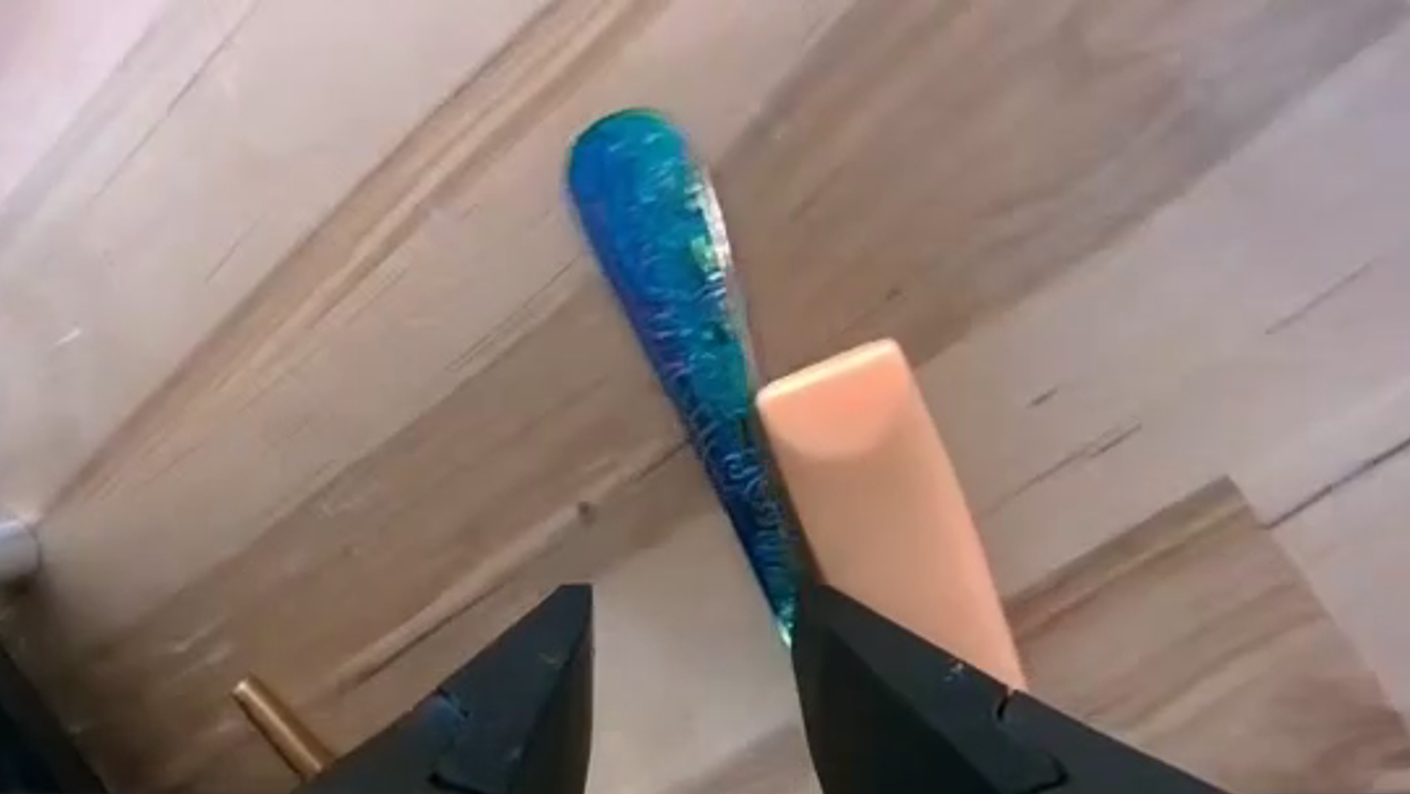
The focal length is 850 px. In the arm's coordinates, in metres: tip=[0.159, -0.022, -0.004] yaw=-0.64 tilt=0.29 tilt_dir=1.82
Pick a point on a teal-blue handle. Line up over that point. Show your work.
Teal-blue handle: pixel (674, 288)
Where the gripper would land: (721, 587)
Error right in the image ≈ -0.006 m
Error up in the image ≈ 0.043 m
Image right, in the arm's axes = (cos(yaw), sin(yaw)) = (cos(-0.64), sin(-0.64)) = (0.802, -0.597)
Image up, in the arm's axes = (-sin(yaw), cos(yaw)) = (0.597, 0.802)
Move = error right × image right + error up × image up = -0.006 × (0.802, -0.597) + 0.043 × (0.597, 0.802) = (0.021, 0.038) m
New position = tip + move = (0.159, -0.022) + (0.021, 0.038) = (0.180, 0.016) m
Distance to move = √(0.021² + 0.038²) = 0.043 m
Lined up before the move (within 0.02 m)? 0.043 ≥ 0.02, so no
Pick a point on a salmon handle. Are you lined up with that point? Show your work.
Salmon handle: pixel (883, 497)
Where the gripper would land: (721, 587)
Error right in the image ≈ 0.022 m
Error up in the image ≈ 0.017 m
Image right, in the arm's axes = (cos(yaw), sin(yaw)) = (cos(-0.64), sin(-0.64)) = (0.802, -0.597)
Image up, in the arm's axes = (-sin(yaw), cos(yaw)) = (0.597, 0.802)
Move = error right × image right + error up × image up = 0.022 × (0.802, -0.597) + 0.017 × (0.597, 0.802) = (0.028, 0.001) m
New position = tip + move = (0.159, -0.022) + (0.028, 0.001) = (0.187, -0.021) m
Distance to move = √(0.028² + 0.001²) = 0.028 m
Lined up (within 0.02 m)? 0.028 ≥ 0.02, so no
